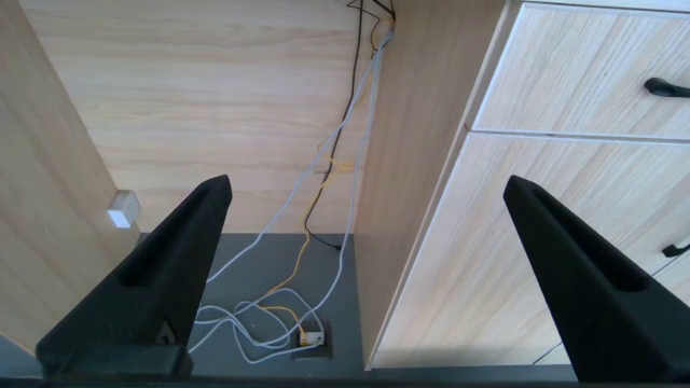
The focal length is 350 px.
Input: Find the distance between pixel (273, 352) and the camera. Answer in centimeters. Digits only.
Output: 102.4
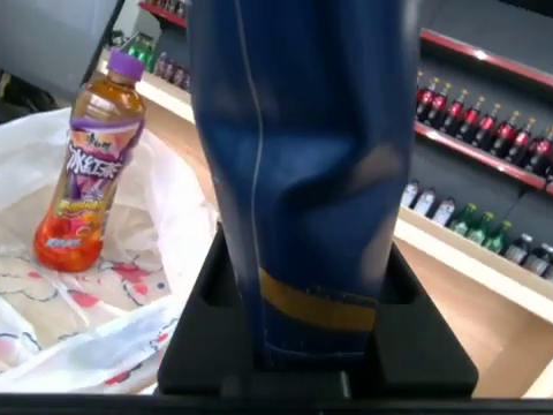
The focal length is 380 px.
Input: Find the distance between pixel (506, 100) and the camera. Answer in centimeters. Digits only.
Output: 180.0
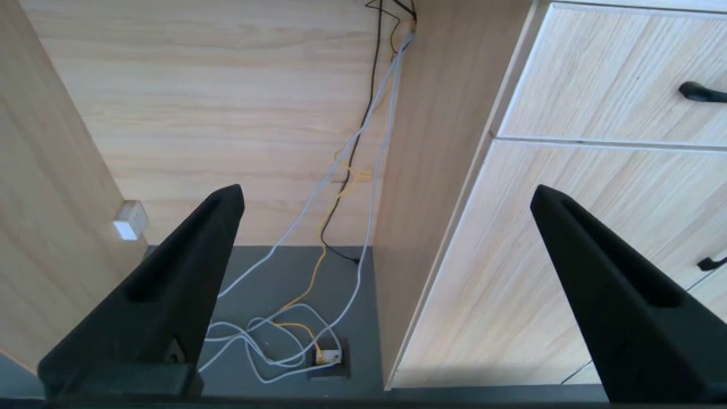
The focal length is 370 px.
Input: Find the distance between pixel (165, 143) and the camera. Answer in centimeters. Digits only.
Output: 95.6
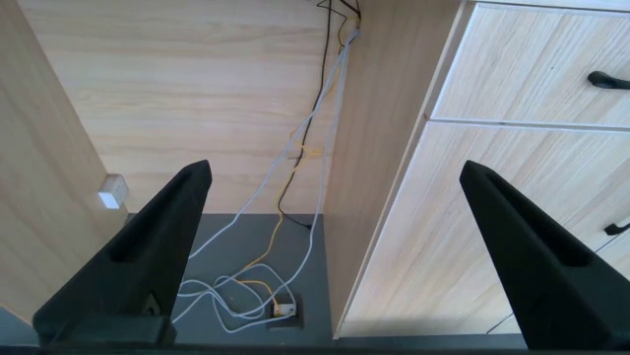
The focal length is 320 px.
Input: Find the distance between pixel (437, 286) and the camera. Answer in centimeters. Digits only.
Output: 69.7
